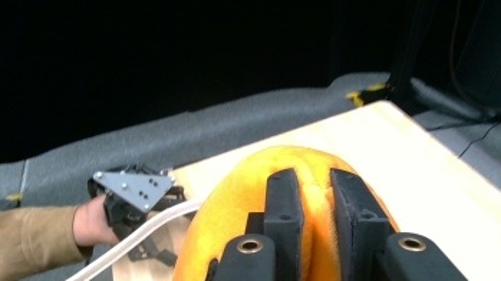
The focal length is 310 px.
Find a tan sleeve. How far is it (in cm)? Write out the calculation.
Pixel: (29, 245)
Edges: (31, 209), (36, 273)
Span in pixels = sqrt((36 - 31)^2 + (273 - 209)^2) = 64 px
Actual span ≈ 8.5 cm
Depth = focal length * actual span / span in pixels = 310 * 8.5 / 64 = 41.2 cm
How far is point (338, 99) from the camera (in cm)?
180.2
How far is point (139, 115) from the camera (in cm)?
162.4
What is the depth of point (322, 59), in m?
1.869
